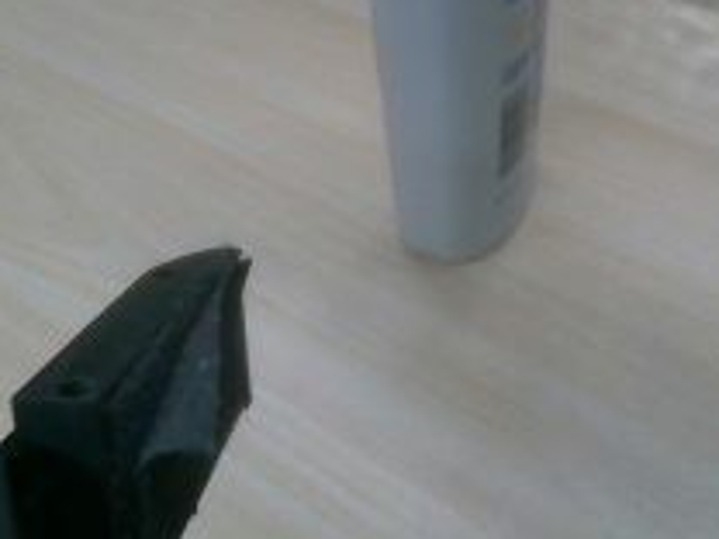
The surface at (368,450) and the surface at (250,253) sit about 69 mm from each other.
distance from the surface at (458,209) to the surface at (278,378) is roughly 62 mm
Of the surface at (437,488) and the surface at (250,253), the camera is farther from the surface at (250,253).
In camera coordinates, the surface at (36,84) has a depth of 276 mm.
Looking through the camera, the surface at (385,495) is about 170 mm away.
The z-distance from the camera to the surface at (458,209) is 189 mm.
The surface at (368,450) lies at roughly 176 mm from the camera.
